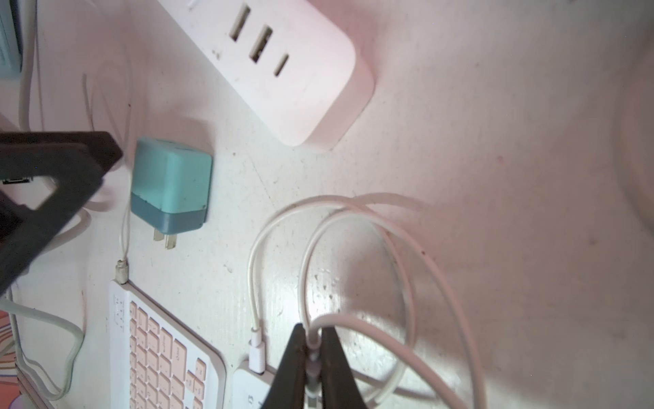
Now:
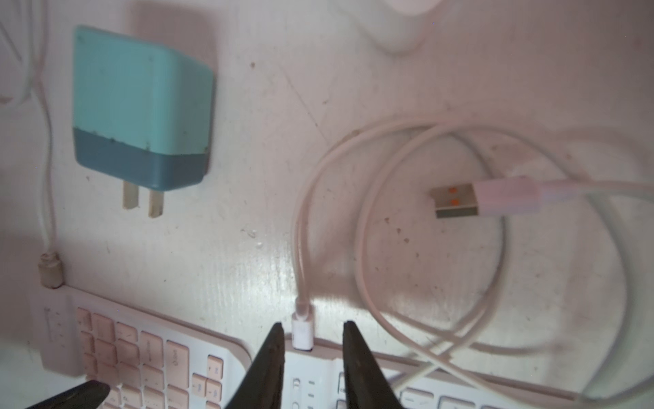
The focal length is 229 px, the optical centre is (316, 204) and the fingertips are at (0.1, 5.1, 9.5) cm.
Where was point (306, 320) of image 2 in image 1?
[257, 346]
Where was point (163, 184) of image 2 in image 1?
[170, 230]
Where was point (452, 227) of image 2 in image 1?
[364, 293]
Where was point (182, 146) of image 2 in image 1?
[182, 207]
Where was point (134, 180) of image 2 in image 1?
[154, 227]
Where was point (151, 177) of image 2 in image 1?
[162, 226]
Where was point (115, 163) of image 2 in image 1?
[146, 215]
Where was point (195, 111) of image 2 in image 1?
[194, 184]
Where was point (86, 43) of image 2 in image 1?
[140, 147]
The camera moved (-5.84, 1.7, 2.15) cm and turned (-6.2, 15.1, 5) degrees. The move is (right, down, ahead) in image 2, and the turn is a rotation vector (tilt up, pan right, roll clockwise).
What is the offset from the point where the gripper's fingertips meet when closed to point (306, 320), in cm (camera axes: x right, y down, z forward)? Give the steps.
Same point in image 1: (257, 346)
Lens distortion: small
With the camera's turn undone = (257, 346) rotated by (6.2, -15.1, -5) degrees = (205, 333)
Parallax in x = 205 - 306 = -101 px
Pixels from centre = 205 - 316 = -111 px
Depth = (focal length * move right - pixels from centre * move ahead) / parallax = (229 * (-5.84) - (-111) * 2.15) / (-101) = (-1337.36 - (-238.65)) / (-101) = -1098.71 / (-101) = 10.9 cm
Right of the camera ≈ -0.5 cm
Down from the camera ≈ 5.1 cm
From the fingertips = (right, down, depth) - fingertips = (-0.5, 5.1, 10.9) - (0.1, 5.1, 9.5) = (-0.6, 0.0, 1.4) cm
Would closing now pinch that exact spot? maybe
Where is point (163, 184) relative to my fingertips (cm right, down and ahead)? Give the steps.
Same point in image 1: (170, 230)
Lens distortion: small
With the camera's turn undone = (170, 230) rotated by (6.2, -15.1, -5) degrees = (70, 227)
Parallax in x = 70 - 163 = -93 px
Pixels from centre = 70 - 316 = -246 px
Depth = (focal length * move right - pixels from centre * move ahead) / parallax = (229 * (-5.84) - (-246) * 2.15) / (-93) = (-1337.36 - (-528.9)) / (-93) = -808.46 / (-93) = 8.7 cm
Right of the camera = (x - centre x) * depth / focal length = (163 - 316) * 8.7 / 229 = -5.8 cm
Down from the camera = (y - centre y) * depth / focal length = (184 - 204) * 8.7 / 229 = -0.8 cm
From the fingertips = (right, down, depth) - fingertips = (-5.8, -0.8, 8.7) - (0.1, 5.1, 9.5) = (-5.9, -5.9, -0.8) cm
Would closing now pinch that exact spot? no
